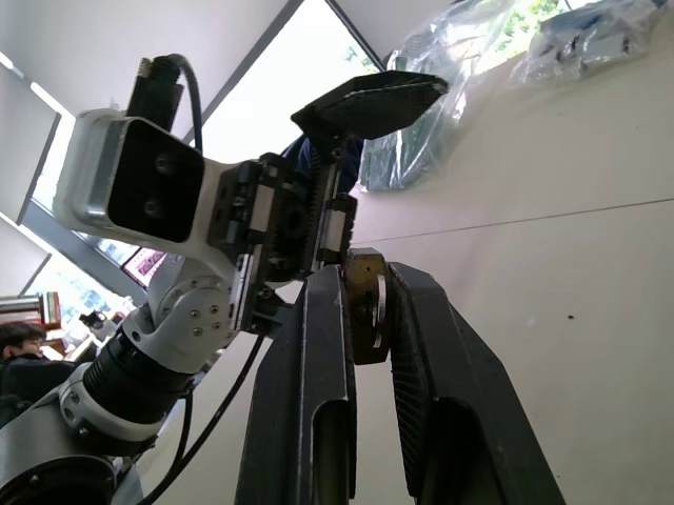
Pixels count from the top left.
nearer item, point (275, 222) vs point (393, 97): point (393, 97)
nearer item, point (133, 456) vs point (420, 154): point (133, 456)
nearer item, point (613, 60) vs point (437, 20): point (613, 60)
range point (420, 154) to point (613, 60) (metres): 0.225
